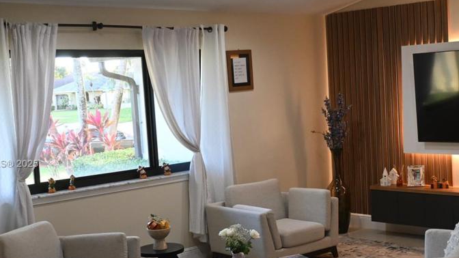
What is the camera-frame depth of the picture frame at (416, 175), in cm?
728.0
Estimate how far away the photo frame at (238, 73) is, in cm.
706.9
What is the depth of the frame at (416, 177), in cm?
728.0
